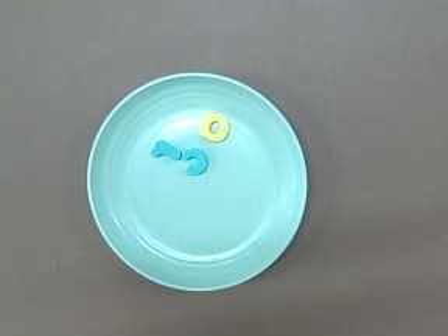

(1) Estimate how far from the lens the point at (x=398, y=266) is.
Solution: 564 millimeters
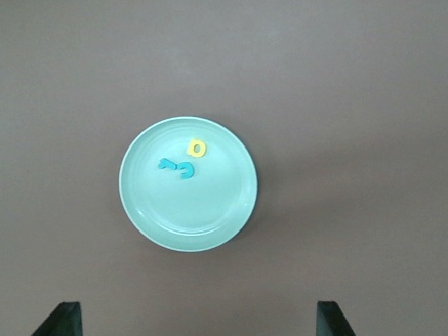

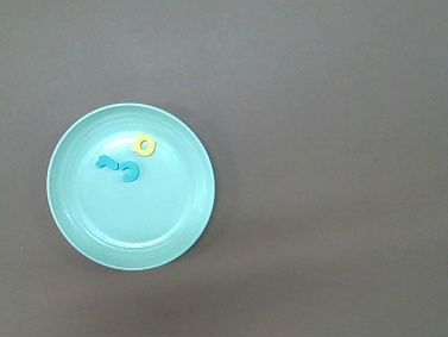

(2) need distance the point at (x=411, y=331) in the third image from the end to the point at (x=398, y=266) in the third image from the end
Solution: 68 millimeters
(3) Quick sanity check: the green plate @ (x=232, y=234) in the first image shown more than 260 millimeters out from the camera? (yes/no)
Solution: yes
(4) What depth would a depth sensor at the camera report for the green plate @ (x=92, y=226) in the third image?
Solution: 552 millimeters
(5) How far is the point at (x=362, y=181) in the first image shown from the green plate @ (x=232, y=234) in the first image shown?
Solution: 131 millimeters
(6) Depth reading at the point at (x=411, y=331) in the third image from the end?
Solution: 569 millimeters
